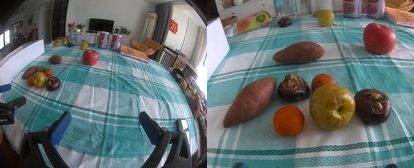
[request] Give me the depth of the orange book at pixel (411,18). Measure in inches. Reply in plain English.
[reply] Estimated at 18.7 inches.
[request] How far back from the lens is point (374,114), in inches? Reply in plain English.
[reply] 6.4 inches.
[request] Which has the larger depth value, the yellow-green apple at pixel (332,107) or the red apple at pixel (378,39)? Reply in plain English.
[reply] the red apple
[request] Under 10 inches from the camera, point (328,149)? True or false?
[reply] True
[request] Order the sweet potato at pixel (250,101) and the small green apple at pixel (326,17) by distance to the camera: which is closest? Reply in plain English.
[reply] The sweet potato is in front.
[request] Camera-wise, point (225,45) or point (355,123), which is closer? Reply in plain English.
[reply] It's point (355,123).
[request] Judging by depth only, is point (313,49) nearer to the viewer than point (409,115)? True or false?
[reply] False
[request] Guess how far point (309,84) is from the lens. Measure in inches. Reply in plain English.
[reply] The depth is 9.5 inches.
